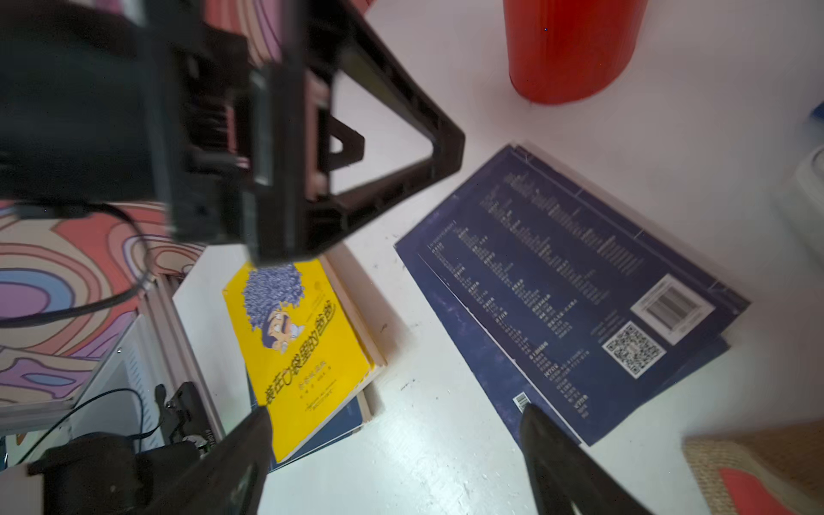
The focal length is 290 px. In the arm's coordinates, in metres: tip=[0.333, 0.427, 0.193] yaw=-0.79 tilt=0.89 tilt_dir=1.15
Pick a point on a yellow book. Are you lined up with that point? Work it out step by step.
Yellow book: at (307, 362)
Where the gripper would land, going straight down: (479, 390)
Gap right in the picture: about -0.163 m
Gap up in the picture: about 0.020 m
Picture right, in the arm's axes = (cos(yaw), sin(yaw)) = (cos(-0.79), sin(-0.79)) = (0.704, -0.710)
Picture up, in the arm's axes = (-sin(yaw), cos(yaw)) = (0.710, 0.704)
Move = gap right * picture right + gap up * picture up = -0.163 * (0.704, -0.710) + 0.020 * (0.710, 0.704) = (-0.101, 0.130) m
Goal = tip + move = (0.333, 0.427) + (-0.101, 0.130) = (0.232, 0.557) m
Distance to move = sqrt((-0.101)^2 + 0.130^2) = 0.165 m
Lined up (within 0.02 m)? 0.165 >= 0.02, so no
